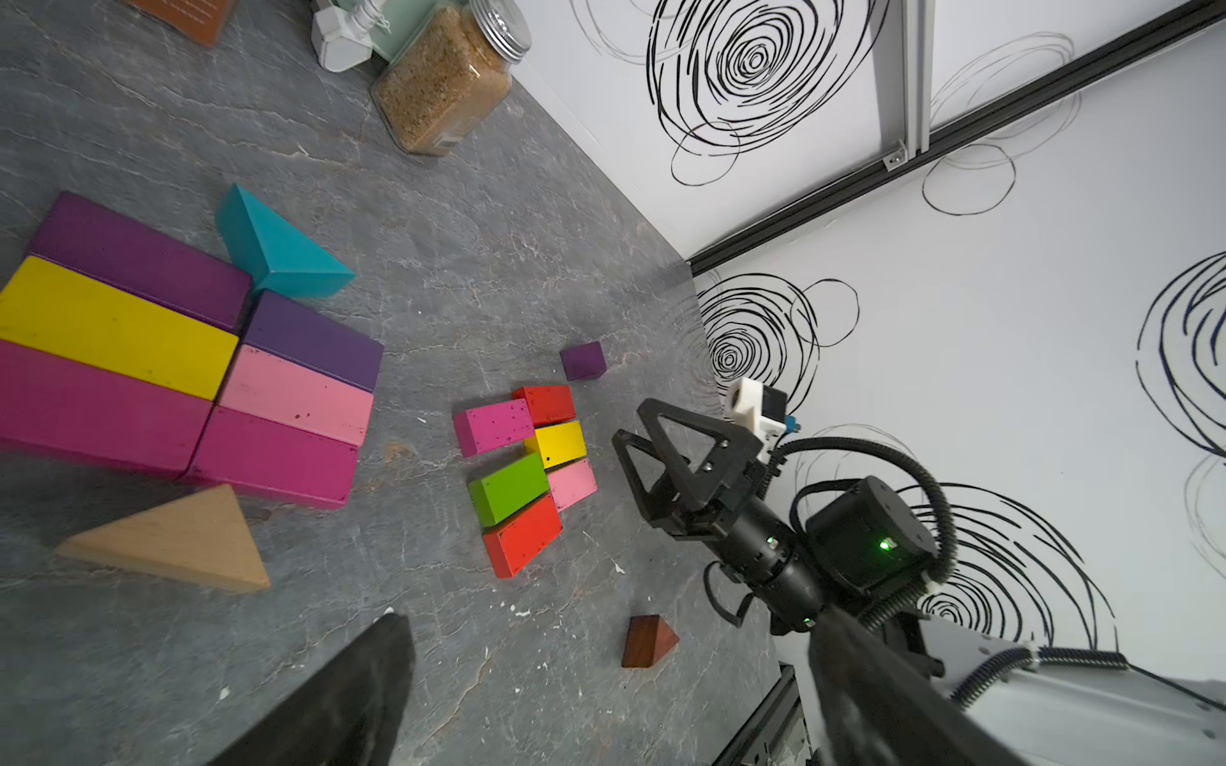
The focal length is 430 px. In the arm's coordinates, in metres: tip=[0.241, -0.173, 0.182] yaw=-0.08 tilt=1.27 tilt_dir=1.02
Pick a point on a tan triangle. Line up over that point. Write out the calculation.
Tan triangle: at (185, 540)
Going straight down, the gripper lands at: (265, 649)
Gap right in the picture ≈ -0.046 m
Gap up in the picture ≈ 0.028 m
Picture right, in the arm's axes = (cos(yaw), sin(yaw)) = (cos(-0.08), sin(-0.08)) = (0.997, -0.080)
Picture up, in the arm's axes = (-sin(yaw), cos(yaw)) = (0.080, 0.997)
Move = gap right · picture right + gap up · picture up = -0.046 · (0.997, -0.080) + 0.028 · (0.080, 0.997) = (-0.044, 0.032) m
New position = tip + move = (0.241, -0.173) + (-0.044, 0.032) = (0.197, -0.141) m
Length of the move = √((-0.044)² + 0.032²) = 0.054 m
Already lined up (within 0.02 m)? 0.054 ≥ 0.02, so no
